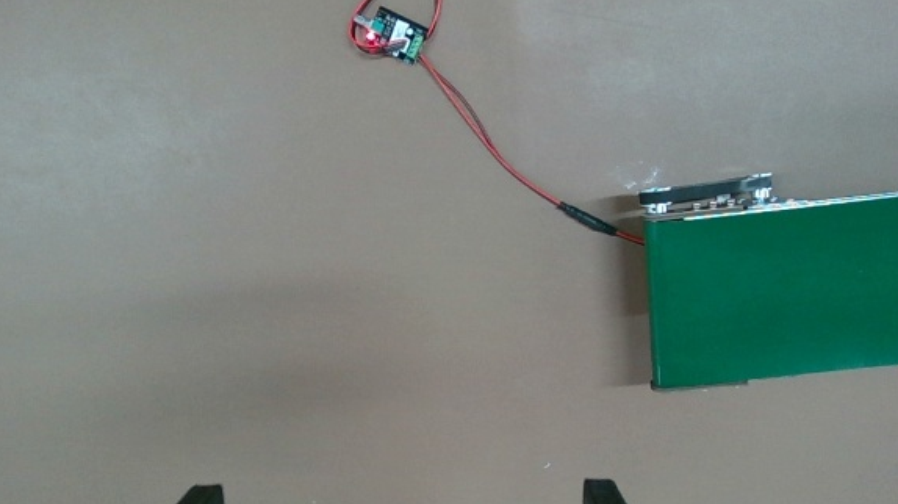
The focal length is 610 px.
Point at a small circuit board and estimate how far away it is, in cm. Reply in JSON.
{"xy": [390, 28], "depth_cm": 54.4}
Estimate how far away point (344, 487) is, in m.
0.64
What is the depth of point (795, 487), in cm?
61.8
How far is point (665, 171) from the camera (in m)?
0.57
